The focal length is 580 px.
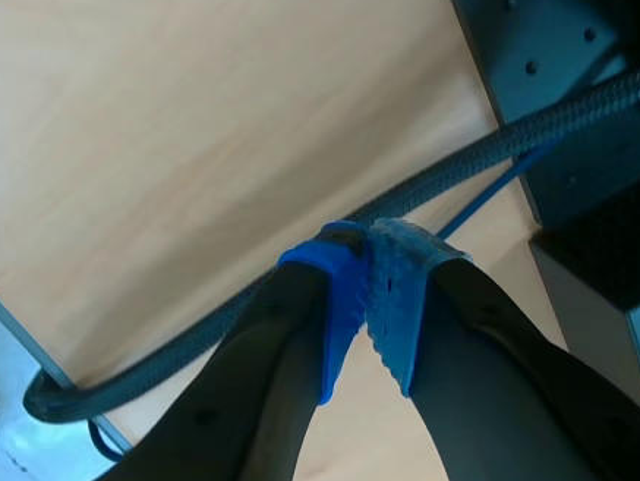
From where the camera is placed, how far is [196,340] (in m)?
0.248

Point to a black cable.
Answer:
[169, 358]

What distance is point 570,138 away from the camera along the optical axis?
271 mm

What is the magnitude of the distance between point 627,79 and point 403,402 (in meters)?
0.198

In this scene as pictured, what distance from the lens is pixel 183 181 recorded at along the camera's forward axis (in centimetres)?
25.1

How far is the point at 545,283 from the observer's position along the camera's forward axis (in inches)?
12.07

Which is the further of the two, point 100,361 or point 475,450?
point 100,361

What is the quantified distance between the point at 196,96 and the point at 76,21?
0.053 meters

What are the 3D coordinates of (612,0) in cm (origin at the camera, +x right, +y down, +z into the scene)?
(12.9, -10.6, 25.0)

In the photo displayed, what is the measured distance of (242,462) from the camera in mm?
64

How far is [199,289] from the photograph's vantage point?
272mm

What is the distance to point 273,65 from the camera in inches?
9.45

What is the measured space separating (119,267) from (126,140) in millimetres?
59

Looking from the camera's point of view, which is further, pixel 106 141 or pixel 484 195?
pixel 484 195

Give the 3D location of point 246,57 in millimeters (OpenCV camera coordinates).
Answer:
(-30, -76, 236)

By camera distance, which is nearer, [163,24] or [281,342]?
[281,342]

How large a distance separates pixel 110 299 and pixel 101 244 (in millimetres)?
28

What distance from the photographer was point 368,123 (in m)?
0.258
